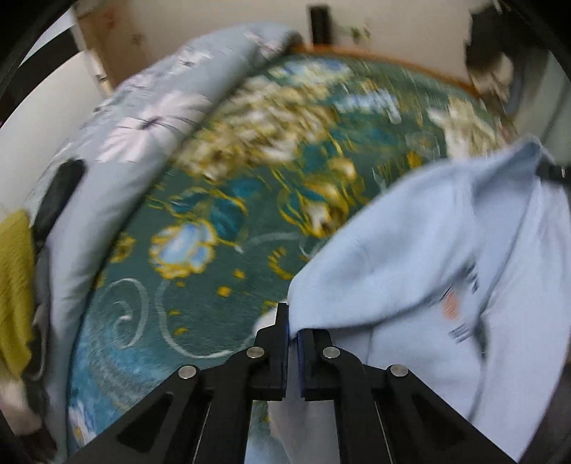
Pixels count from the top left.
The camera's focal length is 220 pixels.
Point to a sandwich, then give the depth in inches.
Not in the image.
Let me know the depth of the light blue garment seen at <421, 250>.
4.4 inches.
